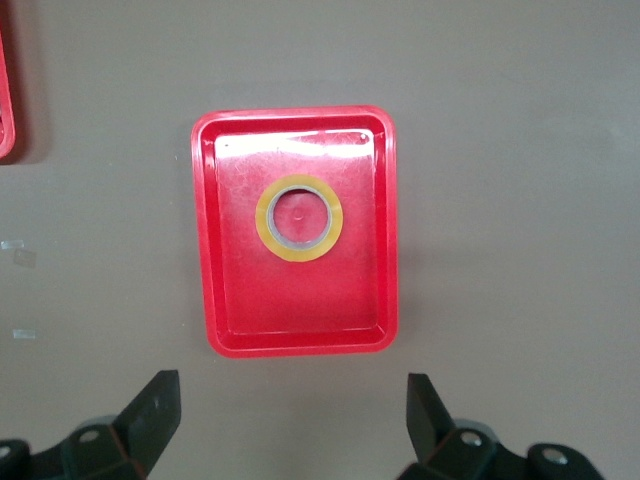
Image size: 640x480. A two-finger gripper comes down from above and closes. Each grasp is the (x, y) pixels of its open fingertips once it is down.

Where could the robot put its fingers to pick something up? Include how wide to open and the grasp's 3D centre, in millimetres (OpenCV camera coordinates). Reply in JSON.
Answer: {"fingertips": [[258, 190], [285, 207]], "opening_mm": 42, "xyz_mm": [-68, -57, 516]}

